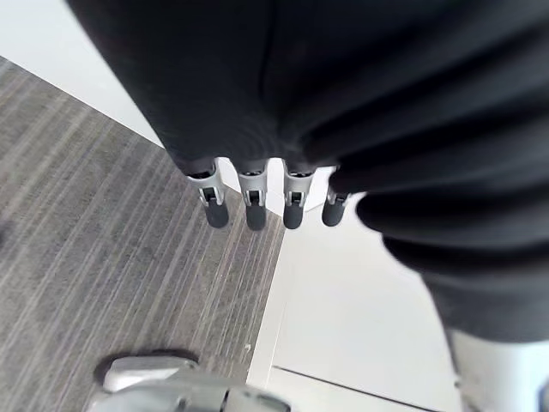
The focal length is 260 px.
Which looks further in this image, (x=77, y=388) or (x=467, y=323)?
(x=77, y=388)

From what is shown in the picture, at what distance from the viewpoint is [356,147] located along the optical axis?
6.6 centimetres

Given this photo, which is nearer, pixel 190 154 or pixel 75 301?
pixel 190 154

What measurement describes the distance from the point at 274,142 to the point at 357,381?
481mm

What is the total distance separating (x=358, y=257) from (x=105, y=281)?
20.15 inches

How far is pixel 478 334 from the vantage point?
9.7 cm

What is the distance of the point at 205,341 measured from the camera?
0.605 m

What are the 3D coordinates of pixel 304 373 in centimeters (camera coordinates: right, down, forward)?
(5.1, 32.8, 52.8)

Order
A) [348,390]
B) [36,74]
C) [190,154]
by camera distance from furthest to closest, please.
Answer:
[36,74], [348,390], [190,154]

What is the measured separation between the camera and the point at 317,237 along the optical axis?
67.5 cm

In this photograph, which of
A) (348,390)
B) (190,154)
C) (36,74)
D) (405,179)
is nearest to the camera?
(405,179)

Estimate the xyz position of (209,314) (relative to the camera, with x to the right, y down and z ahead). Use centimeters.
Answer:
(-16.8, 24.6, 62.5)

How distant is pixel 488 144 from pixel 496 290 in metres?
0.051

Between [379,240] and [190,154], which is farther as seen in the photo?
[379,240]

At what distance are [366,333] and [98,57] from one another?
0.699m

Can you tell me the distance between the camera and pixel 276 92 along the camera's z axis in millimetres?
61

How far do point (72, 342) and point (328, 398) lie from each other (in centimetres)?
47.0

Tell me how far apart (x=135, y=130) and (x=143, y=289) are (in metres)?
0.379

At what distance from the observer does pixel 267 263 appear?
0.749 metres

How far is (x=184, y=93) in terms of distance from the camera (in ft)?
0.208

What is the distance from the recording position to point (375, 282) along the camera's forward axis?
476mm

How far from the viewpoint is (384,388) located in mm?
388

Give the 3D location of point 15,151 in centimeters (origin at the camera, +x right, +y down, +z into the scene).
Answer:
(-50.2, -11.3, 49.4)
